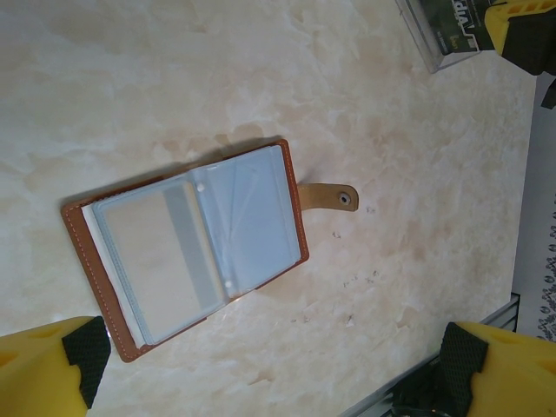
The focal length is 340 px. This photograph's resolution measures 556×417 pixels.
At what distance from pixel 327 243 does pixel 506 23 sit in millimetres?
234

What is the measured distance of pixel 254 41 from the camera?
0.785 ft

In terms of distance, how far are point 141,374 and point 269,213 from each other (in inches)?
5.43

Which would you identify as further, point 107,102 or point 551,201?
point 551,201

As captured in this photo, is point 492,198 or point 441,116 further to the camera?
point 492,198

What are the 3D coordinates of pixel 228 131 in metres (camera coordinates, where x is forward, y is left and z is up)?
(0.236, 0.031, 0.055)

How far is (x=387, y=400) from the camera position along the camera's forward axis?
1.338 ft

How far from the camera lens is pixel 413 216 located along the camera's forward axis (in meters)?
0.391

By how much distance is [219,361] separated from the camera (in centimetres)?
25.6

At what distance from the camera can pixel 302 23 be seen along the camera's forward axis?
26.3 centimetres

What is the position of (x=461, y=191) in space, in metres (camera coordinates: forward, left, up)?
(0.457, -0.255, 0.027)

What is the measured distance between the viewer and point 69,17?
173 millimetres

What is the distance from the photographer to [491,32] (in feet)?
0.984

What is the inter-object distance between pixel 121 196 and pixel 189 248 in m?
0.053

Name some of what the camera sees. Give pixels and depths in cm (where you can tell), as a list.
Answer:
- clear plastic box (443, 30)
- card holder (187, 252): 21.7 cm

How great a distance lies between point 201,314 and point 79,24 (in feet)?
0.596

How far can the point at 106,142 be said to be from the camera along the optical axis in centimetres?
19.1
